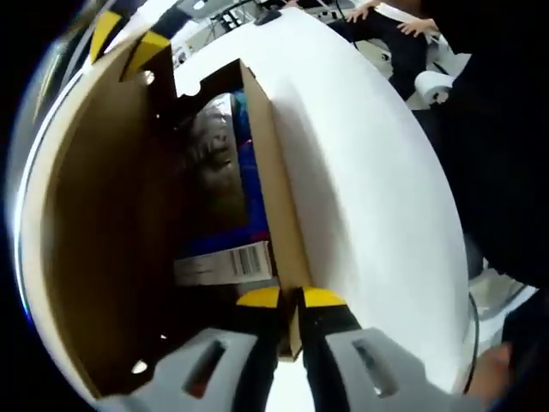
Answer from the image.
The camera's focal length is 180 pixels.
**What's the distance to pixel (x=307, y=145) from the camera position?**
20.0 cm

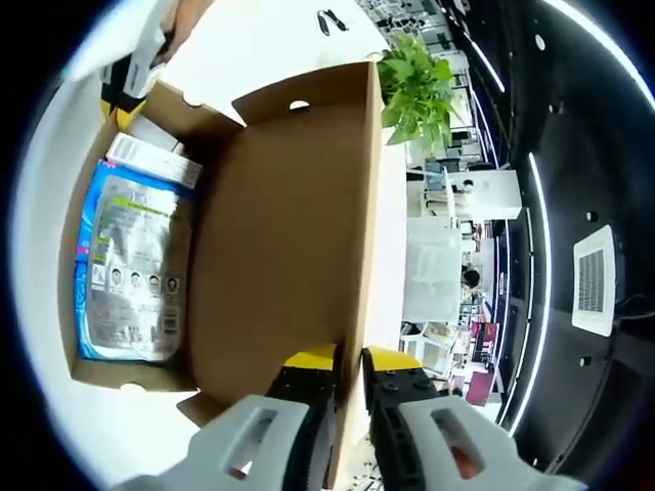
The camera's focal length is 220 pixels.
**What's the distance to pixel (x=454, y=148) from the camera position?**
471.0 cm

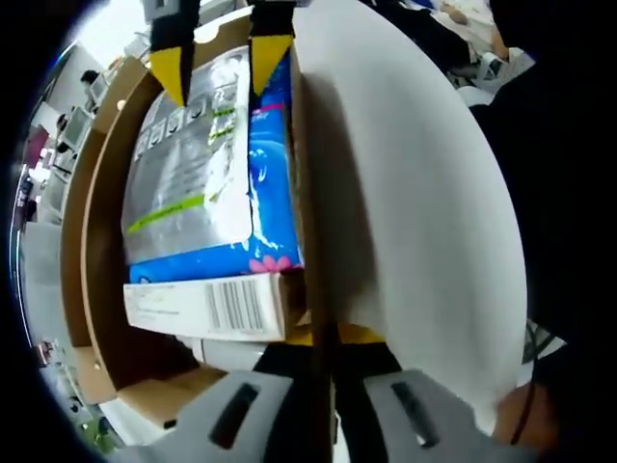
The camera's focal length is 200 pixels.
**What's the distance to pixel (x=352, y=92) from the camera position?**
16.0 cm

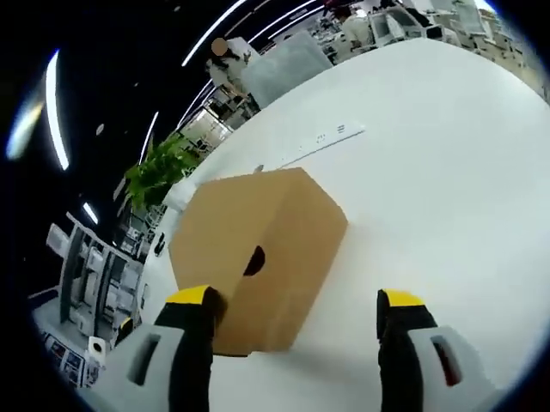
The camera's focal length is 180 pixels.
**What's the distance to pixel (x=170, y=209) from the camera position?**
122.7 cm

